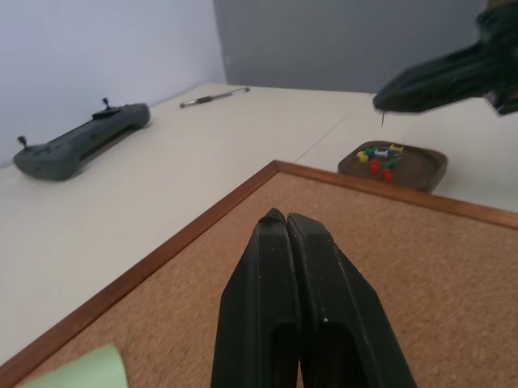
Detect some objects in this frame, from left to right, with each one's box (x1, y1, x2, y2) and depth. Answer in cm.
gray remote controller: [13, 99, 151, 180], 39.7 cm
cork board: [26, 172, 518, 388], 18.8 cm
brown tray: [338, 141, 448, 192], 30.6 cm
colorful push pin: [356, 151, 369, 163], 32.8 cm
colorful push pin: [369, 159, 380, 174], 31.3 cm
colorful push pin: [382, 158, 398, 169], 31.4 cm
colorful push pin: [383, 168, 393, 183], 29.8 cm

